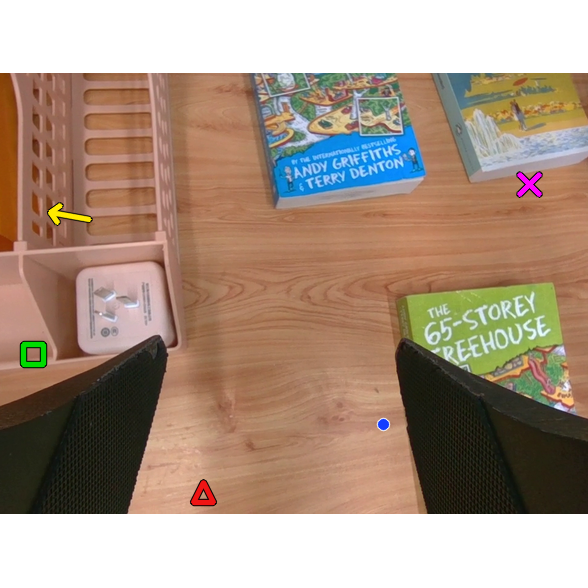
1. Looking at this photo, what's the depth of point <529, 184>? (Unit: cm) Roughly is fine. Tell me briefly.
Somewhere near 40 centimetres.
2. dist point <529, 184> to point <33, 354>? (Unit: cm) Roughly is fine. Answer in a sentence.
My estimate is 46 centimetres.
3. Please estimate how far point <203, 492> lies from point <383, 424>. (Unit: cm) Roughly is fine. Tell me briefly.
Around 15 centimetres.
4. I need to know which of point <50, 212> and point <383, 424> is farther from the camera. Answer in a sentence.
I think point <383, 424>.
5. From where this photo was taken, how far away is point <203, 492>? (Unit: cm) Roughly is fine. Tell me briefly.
Maybe 29 centimetres.
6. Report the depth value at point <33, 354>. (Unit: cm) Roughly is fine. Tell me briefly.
27 centimetres.
